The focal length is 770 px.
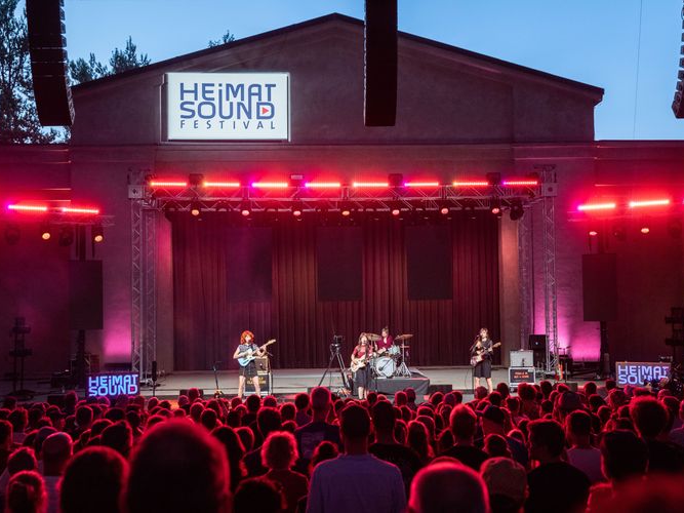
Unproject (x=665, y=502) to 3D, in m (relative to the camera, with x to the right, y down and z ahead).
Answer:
(0.74, 0.56, 1.77)

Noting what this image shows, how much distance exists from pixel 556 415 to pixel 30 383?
18.7 m

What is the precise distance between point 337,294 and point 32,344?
9.78 meters

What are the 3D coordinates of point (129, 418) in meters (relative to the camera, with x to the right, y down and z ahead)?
(-2.31, 1.76, 8.35)

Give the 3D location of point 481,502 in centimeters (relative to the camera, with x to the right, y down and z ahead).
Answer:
(43, 75, 236)

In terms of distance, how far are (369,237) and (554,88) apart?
7.83 m

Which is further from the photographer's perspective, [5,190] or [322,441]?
[5,190]

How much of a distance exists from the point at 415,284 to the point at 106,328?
9554 mm

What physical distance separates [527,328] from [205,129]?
1117 centimetres

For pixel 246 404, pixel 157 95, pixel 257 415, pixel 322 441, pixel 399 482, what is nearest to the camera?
pixel 399 482

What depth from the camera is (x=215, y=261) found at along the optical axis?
2619 cm

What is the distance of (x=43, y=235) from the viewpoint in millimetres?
20047

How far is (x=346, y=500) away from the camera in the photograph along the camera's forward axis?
151 inches

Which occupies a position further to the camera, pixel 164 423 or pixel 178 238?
pixel 178 238

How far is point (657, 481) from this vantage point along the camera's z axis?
6.01 feet

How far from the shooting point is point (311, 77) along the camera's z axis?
23104mm

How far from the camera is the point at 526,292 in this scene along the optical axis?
75.4ft

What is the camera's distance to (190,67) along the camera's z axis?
22973 millimetres

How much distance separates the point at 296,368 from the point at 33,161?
10.7 m

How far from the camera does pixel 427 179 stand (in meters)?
22.7

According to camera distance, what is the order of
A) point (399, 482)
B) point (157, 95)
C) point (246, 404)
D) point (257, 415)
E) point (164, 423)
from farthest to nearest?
point (157, 95)
point (246, 404)
point (257, 415)
point (399, 482)
point (164, 423)

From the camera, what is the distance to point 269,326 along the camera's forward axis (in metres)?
26.3

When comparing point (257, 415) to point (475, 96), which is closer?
point (257, 415)
